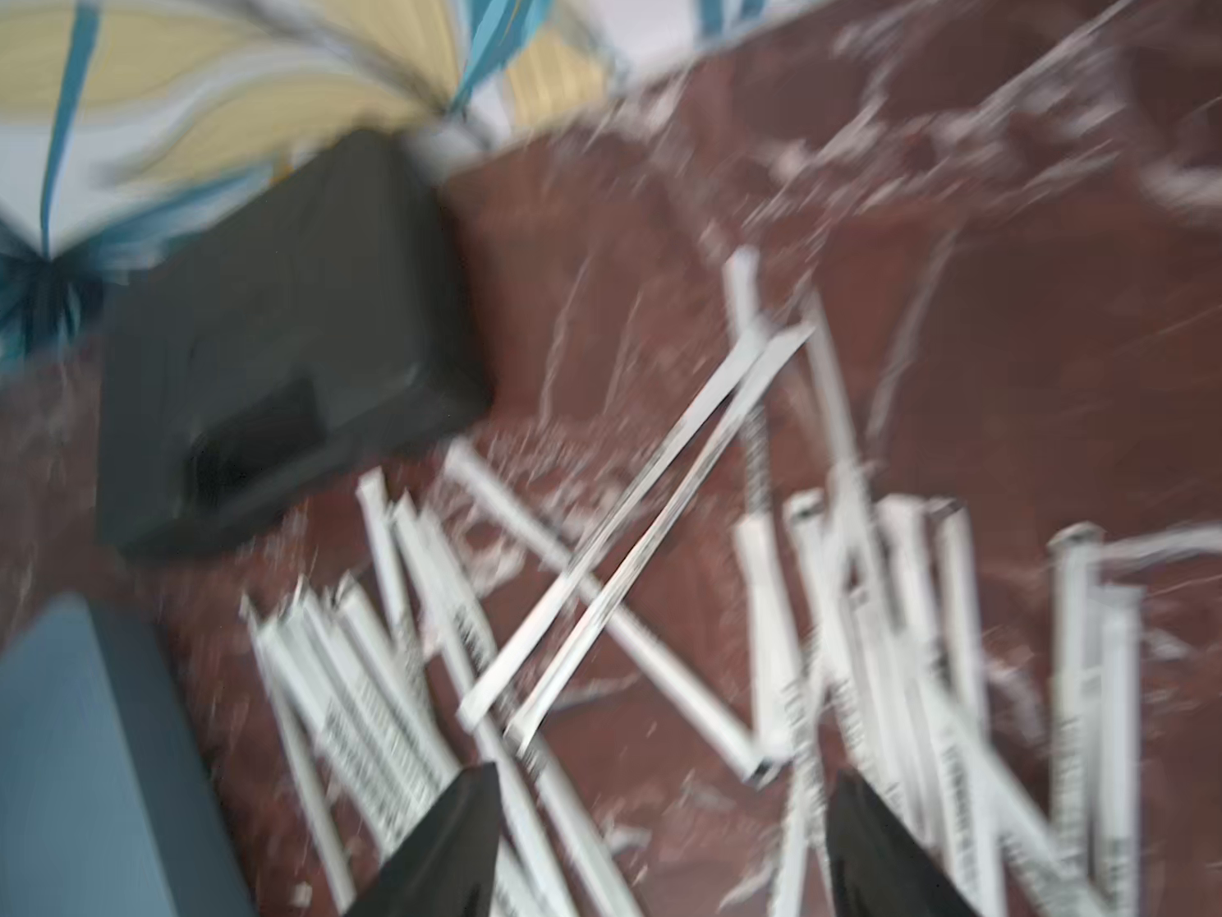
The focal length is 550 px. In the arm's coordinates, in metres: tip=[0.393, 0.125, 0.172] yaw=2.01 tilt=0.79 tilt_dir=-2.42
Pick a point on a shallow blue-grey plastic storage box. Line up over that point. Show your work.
Shallow blue-grey plastic storage box: at (62, 868)
Where the gripper would land: (760, 710)
Error right in the image ≈ -0.396 m
Error up in the image ≈ -0.089 m
Image right, in the arm's axes = (cos(yaw), sin(yaw)) = (cos(2.01), sin(2.01)) = (-0.425, 0.905)
Image up, in the arm's axes = (-sin(yaw), cos(yaw)) = (-0.905, -0.425)
Move = error right × image right + error up × image up = -0.396 × (-0.425, 0.905) + (-0.089) × (-0.905, -0.425) = (0.249, -0.321) m
Target = tip + move = (0.393, 0.125) + (0.249, -0.321) = (0.642, -0.196) m
Distance to move = √(0.249² + (-0.321)²) = 0.406 m
Lined up before moving (within 0.02 m)? 0.406 ≥ 0.02, so no
